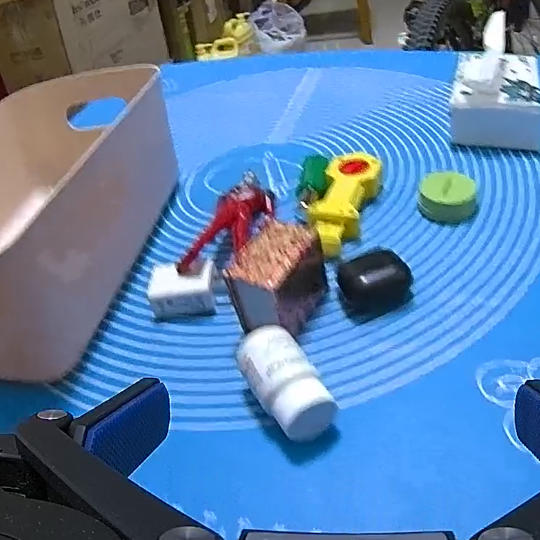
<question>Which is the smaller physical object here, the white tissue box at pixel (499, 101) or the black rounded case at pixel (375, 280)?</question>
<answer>black rounded case</answer>
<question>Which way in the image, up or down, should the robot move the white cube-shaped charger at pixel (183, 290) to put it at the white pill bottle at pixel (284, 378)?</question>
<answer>down</answer>
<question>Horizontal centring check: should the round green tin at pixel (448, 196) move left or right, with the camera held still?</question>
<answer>left</answer>
